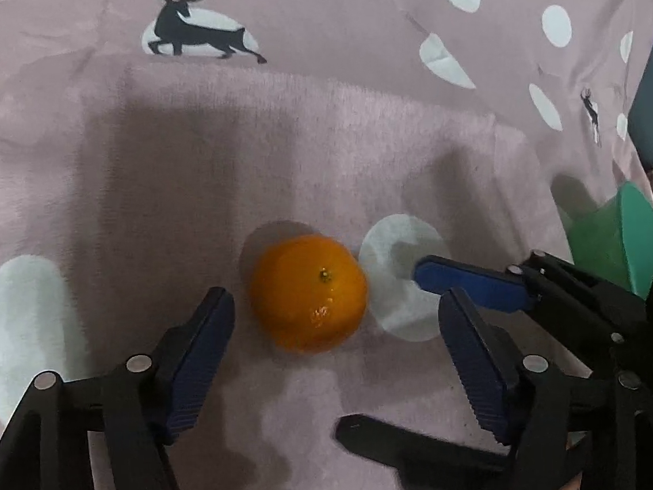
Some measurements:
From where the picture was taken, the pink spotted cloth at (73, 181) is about 10.3 centimeters away.
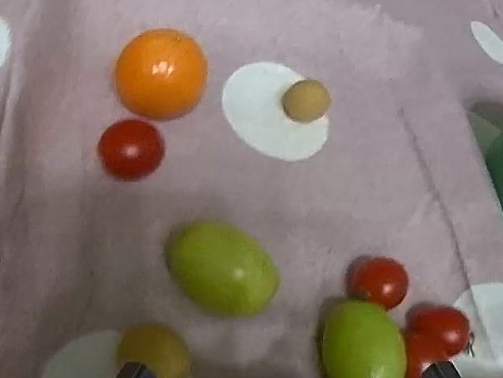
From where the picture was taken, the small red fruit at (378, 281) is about 23.3 centimeters away.
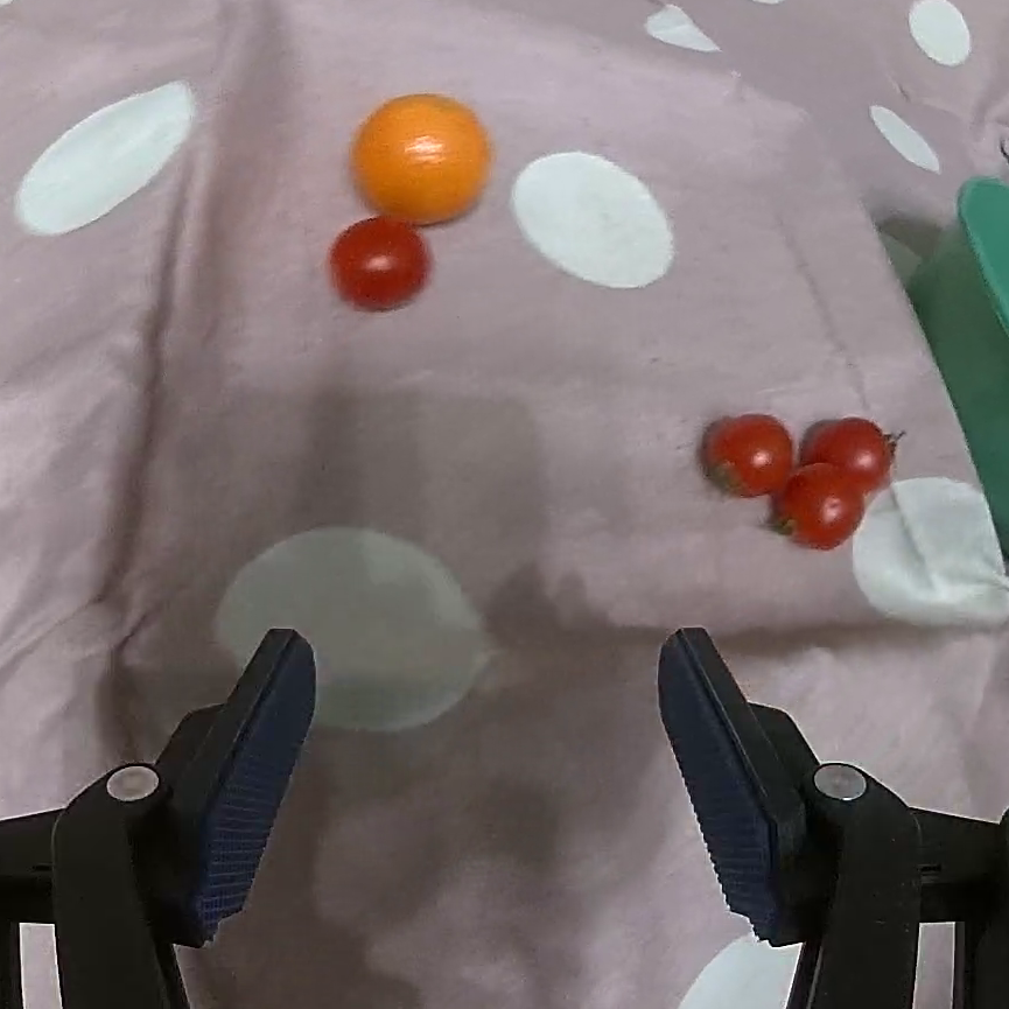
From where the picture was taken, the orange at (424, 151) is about 21.5 centimeters away.
